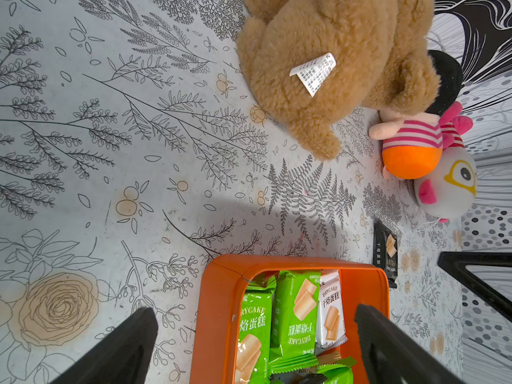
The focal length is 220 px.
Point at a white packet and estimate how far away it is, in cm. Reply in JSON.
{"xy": [332, 338], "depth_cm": 23.0}
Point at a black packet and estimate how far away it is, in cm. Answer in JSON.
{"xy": [385, 261], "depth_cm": 30.9}
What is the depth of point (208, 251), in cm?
18.4
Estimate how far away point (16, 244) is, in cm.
12.2
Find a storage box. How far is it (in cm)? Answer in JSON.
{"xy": [208, 367], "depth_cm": 14.5}
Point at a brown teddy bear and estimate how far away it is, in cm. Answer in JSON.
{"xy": [372, 34], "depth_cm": 14.9}
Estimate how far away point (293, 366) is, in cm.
18.4
